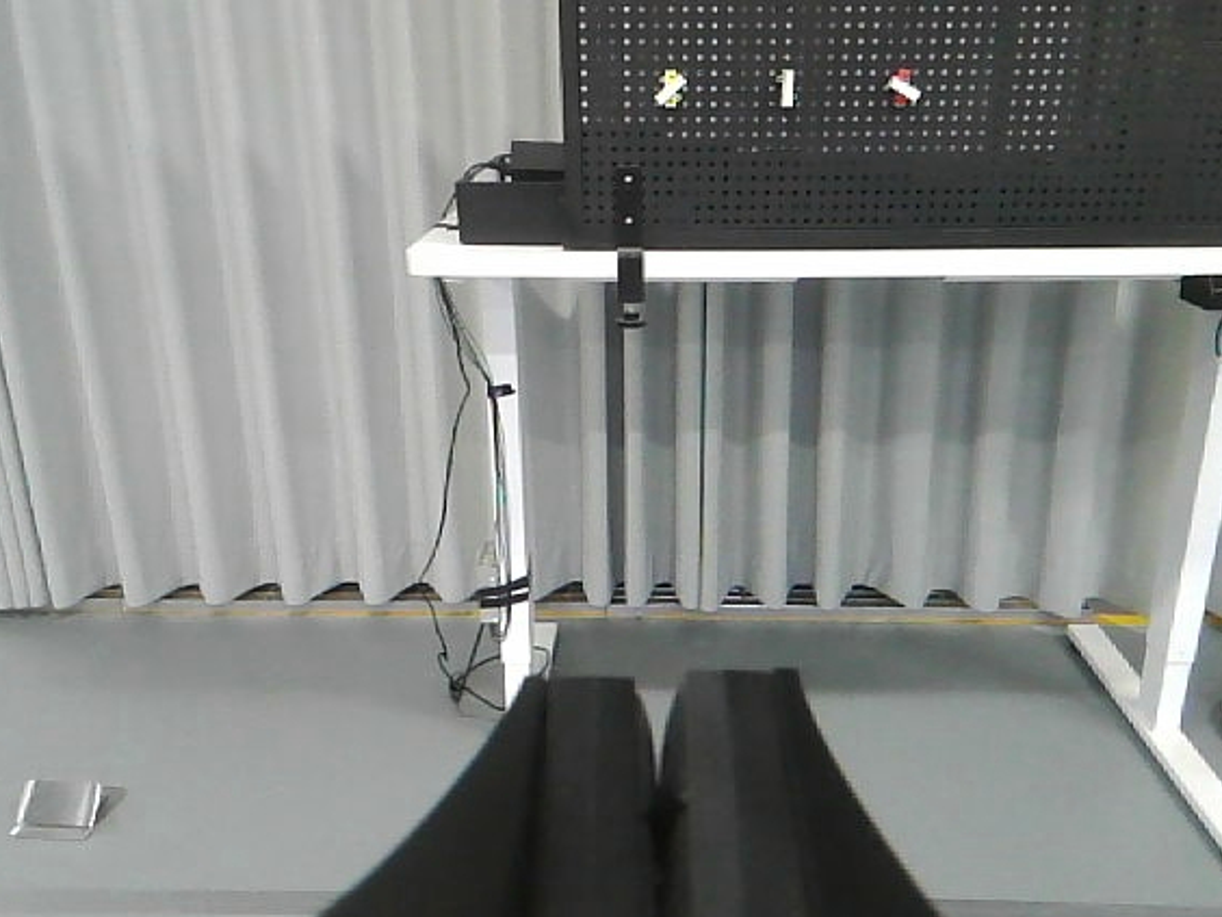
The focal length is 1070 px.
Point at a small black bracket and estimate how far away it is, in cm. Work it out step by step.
Position in the image: (627, 174)
Edges: (627, 165), (630, 328)
Apparent size = sqrt((630 - 627)^2 + (328 - 165)^2) = 163 px
Real size: about 18.1 cm
Depth = focal length * real size / apparent size = 1070 * 18.1 / 163 = 118.8 cm
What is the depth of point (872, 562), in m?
2.16
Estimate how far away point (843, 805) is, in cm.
9.2
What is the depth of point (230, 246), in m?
1.92
